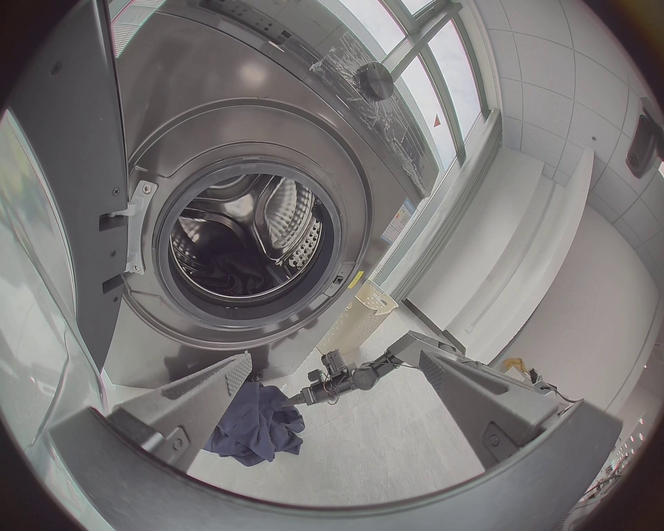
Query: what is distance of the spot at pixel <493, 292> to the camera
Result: 1759mm.
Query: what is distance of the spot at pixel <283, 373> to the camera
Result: 560mm.
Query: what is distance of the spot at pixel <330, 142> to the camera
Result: 223mm.
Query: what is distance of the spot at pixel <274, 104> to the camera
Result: 158mm.
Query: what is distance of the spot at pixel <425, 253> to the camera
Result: 1891mm.
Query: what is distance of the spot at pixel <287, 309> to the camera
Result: 386mm.
